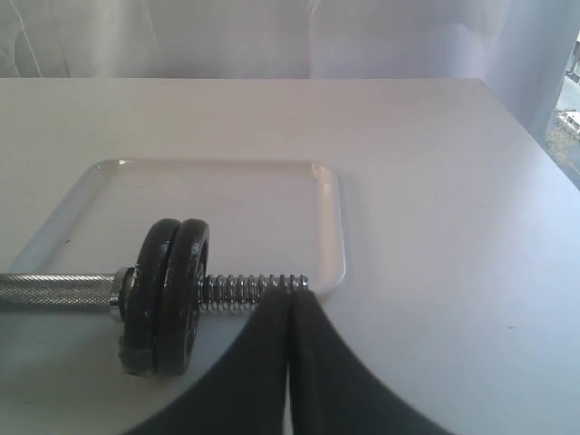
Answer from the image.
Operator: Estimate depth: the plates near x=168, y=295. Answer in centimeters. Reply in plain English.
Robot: The plates near x=168, y=295 is at a depth of 20.3 centimeters.
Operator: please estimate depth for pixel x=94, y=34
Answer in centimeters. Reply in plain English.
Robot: Pixel x=94, y=34 sits 65.9 centimeters from the camera.
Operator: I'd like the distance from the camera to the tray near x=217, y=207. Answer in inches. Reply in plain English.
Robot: From where the picture was taken, the tray near x=217, y=207 is about 14.8 inches away.
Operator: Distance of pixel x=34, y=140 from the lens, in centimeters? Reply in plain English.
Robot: Pixel x=34, y=140 has a depth from the camera of 50.4 centimeters.
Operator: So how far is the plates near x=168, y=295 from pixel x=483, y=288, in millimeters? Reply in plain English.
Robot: The plates near x=168, y=295 and pixel x=483, y=288 are 199 millimeters apart.
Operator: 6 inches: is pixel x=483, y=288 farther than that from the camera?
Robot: Yes
